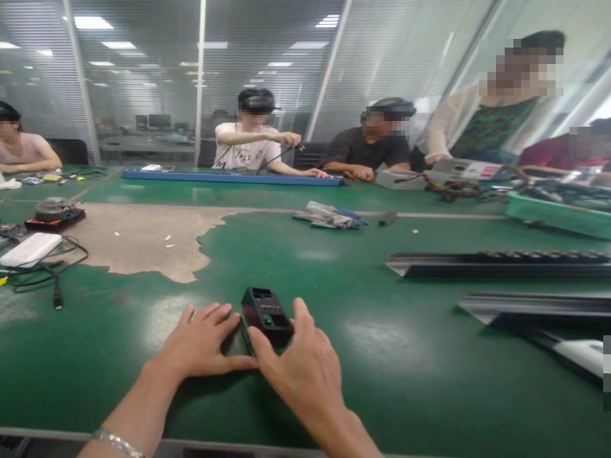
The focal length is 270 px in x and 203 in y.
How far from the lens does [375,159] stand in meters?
2.381

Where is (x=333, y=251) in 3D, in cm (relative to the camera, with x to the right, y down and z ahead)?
(6.3, 7.8, 81.5)

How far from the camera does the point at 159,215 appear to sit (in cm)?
82.5

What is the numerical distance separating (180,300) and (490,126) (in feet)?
7.884

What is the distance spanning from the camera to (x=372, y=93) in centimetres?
801.5

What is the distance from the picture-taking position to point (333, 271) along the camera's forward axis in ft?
2.312

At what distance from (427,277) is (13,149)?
2.405m

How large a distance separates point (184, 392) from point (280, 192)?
4.449 feet

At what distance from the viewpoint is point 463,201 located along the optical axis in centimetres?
165.8

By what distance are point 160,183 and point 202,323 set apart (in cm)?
116.2

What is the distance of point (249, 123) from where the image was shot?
1.612 metres

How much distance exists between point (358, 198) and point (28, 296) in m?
1.658

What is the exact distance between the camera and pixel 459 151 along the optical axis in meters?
2.282

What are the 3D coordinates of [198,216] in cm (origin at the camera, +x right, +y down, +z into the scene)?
(-35.4, -6.0, 87.9)

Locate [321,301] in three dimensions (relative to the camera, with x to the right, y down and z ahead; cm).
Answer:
(2.4, 18.6, 57.8)

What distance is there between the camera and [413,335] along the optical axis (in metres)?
0.569

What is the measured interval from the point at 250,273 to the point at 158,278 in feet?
0.687

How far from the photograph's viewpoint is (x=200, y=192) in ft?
9.154
